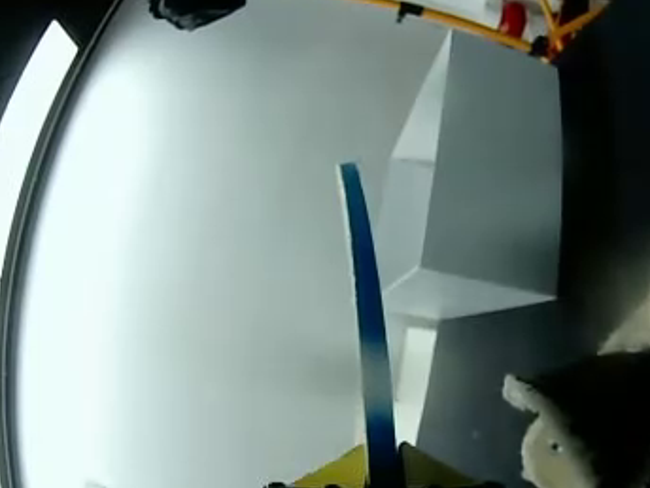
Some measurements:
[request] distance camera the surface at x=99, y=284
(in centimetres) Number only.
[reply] 156.7
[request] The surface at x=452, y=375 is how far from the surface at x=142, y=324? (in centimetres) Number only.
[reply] 138.0
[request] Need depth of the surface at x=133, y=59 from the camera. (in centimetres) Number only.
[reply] 178.1
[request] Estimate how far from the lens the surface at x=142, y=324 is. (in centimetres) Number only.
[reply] 153.7
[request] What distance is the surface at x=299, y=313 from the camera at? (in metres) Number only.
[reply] 1.554
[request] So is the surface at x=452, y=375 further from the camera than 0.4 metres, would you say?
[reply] yes
